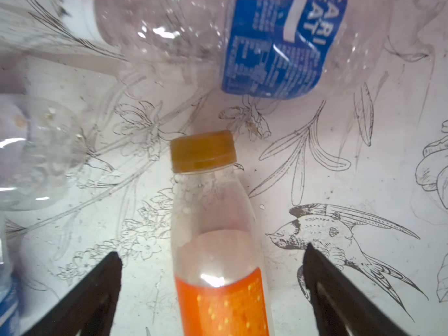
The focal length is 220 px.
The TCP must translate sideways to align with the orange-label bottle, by 0.5 centimetres to the right.
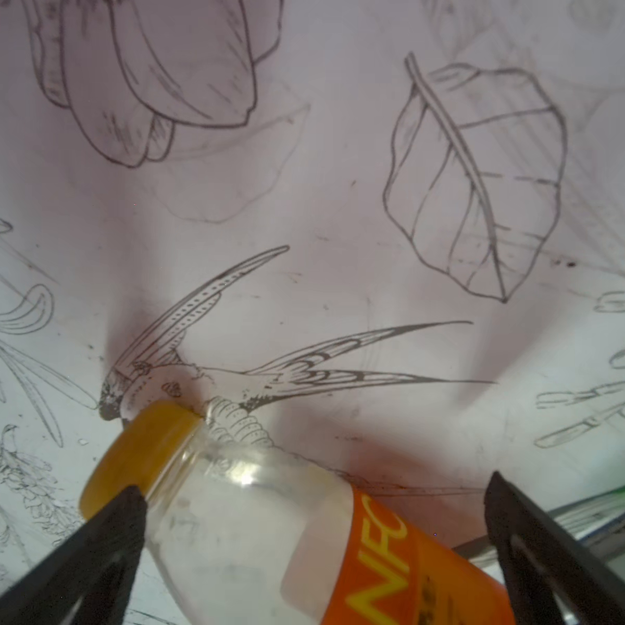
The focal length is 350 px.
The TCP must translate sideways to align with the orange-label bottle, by 2.4 centimetres to the right.
